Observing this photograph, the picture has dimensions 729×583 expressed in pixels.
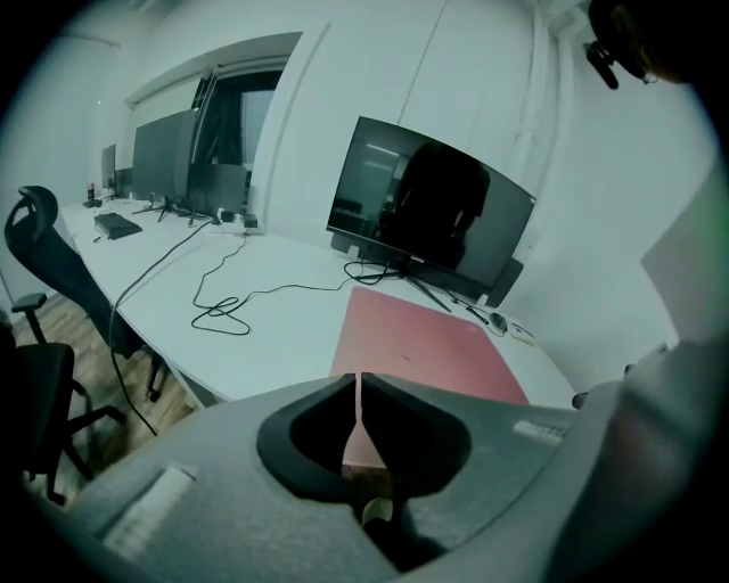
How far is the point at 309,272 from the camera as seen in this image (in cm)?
47.4

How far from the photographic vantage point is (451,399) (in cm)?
6.5

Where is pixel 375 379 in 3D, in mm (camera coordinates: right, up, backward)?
(8, -55, -96)

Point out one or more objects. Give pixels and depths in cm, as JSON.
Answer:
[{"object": "mat", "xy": [439, 347], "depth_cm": 35.2}]

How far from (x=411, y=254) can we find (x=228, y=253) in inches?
22.01

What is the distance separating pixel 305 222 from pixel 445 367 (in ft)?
2.462

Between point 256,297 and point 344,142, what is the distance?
67.5 cm

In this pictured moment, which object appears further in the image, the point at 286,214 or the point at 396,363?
the point at 286,214

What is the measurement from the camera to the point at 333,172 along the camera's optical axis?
62.6 centimetres

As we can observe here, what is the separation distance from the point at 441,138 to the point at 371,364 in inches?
33.28

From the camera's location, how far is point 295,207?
70.4 centimetres

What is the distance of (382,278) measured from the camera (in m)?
0.552

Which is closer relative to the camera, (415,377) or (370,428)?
(370,428)

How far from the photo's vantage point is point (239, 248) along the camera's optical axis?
1.548 ft

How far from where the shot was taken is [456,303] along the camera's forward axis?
61.9cm

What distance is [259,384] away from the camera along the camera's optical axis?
18.1 cm

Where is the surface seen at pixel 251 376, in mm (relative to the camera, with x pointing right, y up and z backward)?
(-143, -113, -185)

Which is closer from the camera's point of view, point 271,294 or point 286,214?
point 271,294
